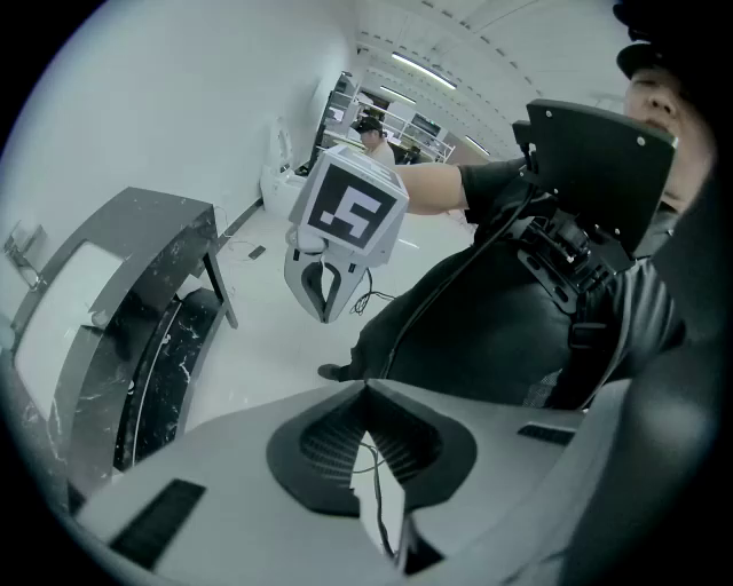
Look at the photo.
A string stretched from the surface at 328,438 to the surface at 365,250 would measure 0.137 m.
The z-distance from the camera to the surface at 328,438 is 0.066 m.
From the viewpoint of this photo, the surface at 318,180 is 0.110 m away.
